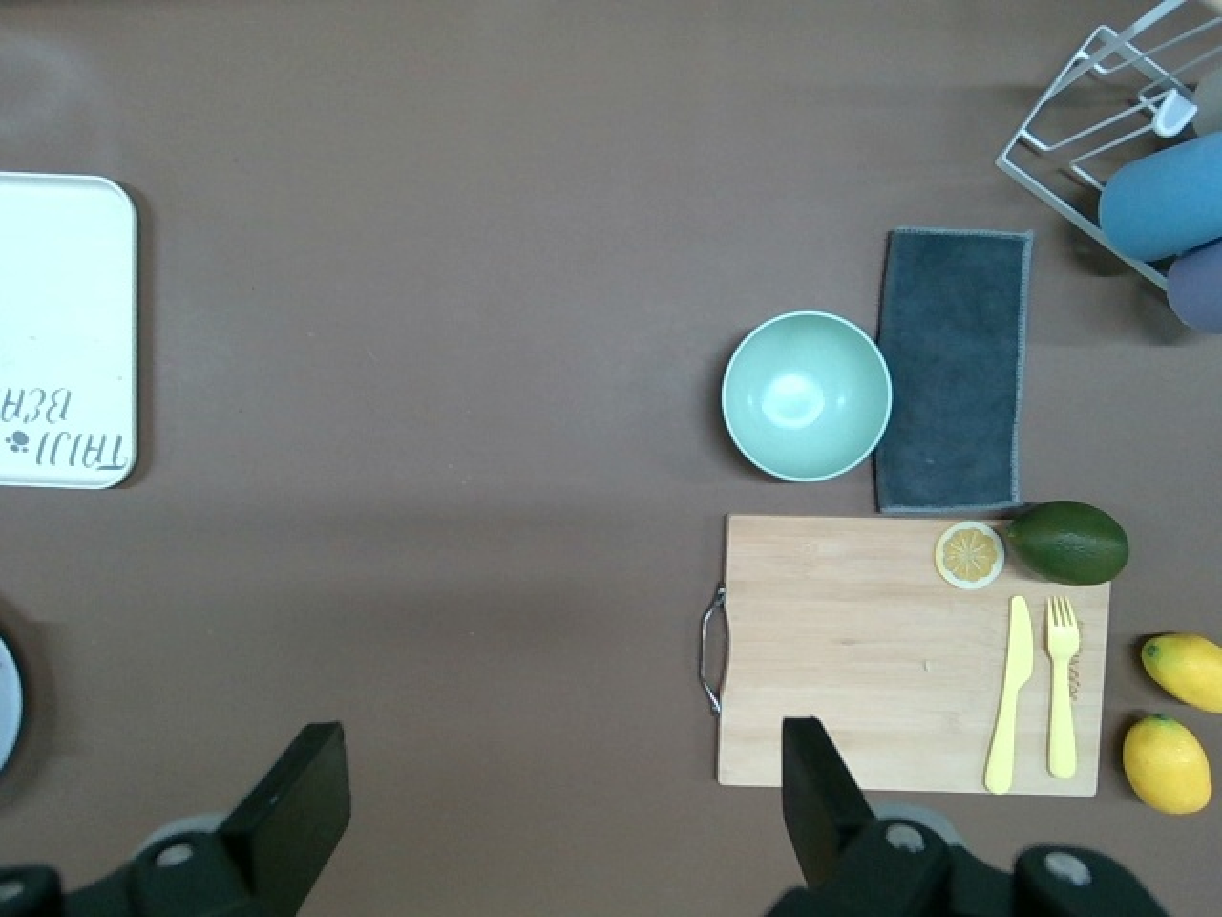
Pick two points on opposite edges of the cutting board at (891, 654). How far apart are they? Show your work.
True span ≈ 32.6 cm
Edges: (727, 649), (1105, 661)
Span in pixels = sqrt((1105 - 727)^2 + (661 - 649)^2) = 378 px
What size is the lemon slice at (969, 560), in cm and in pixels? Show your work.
True span ≈ 5.7 cm
Edges: (969, 522), (969, 589)
Span in pixels = 589 - 522 = 67 px
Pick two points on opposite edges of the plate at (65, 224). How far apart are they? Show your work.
True span ≈ 26.5 cm
Edges: (68, 176), (68, 486)
Span in pixels = 486 - 176 = 310 px
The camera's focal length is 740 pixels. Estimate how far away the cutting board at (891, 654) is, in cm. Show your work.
Distance = focal length * true span / span in pixels = 740 * 32.6 / 378 = 63.8 cm
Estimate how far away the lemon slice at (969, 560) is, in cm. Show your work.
Distance = focal length * true span / span in pixels = 740 * 5.7 / 67 = 63.0 cm
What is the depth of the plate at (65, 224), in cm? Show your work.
Distance = focal length * true span / span in pixels = 740 * 26.5 / 310 = 63.3 cm
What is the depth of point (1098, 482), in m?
0.630
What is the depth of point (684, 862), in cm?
65.2
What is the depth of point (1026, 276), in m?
0.619
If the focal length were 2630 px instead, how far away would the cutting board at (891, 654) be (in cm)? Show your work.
Distance = focal length * true span / span in pixels = 2630 * 32.6 / 378 = 226.8 cm
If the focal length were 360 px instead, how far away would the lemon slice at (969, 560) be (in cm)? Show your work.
Distance = focal length * true span / span in pixels = 360 * 5.7 / 67 = 30.6 cm
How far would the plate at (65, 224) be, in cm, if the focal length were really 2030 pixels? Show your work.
Distance = focal length * true span / span in pixels = 2030 * 26.5 / 310 = 173.5 cm
